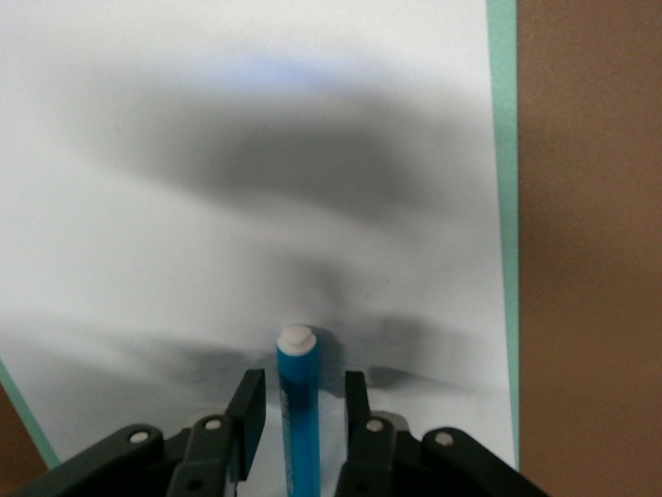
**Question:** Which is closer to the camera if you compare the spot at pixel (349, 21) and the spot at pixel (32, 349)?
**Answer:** the spot at pixel (349, 21)

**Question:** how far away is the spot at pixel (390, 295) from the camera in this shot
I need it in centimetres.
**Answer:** approx. 15.5 cm

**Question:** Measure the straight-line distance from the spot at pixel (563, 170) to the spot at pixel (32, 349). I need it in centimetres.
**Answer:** approx. 22.1 cm

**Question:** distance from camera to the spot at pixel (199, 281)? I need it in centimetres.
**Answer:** approx. 15.4 cm

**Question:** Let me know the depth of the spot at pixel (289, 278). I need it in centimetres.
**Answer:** approx. 15.3 cm

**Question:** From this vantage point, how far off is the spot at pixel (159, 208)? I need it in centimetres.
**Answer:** approx. 14.4 cm

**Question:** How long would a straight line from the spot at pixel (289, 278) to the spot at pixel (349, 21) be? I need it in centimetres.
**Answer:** approx. 8.9 cm

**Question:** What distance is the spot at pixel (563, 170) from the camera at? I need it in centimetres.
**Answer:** approx. 13.9 cm

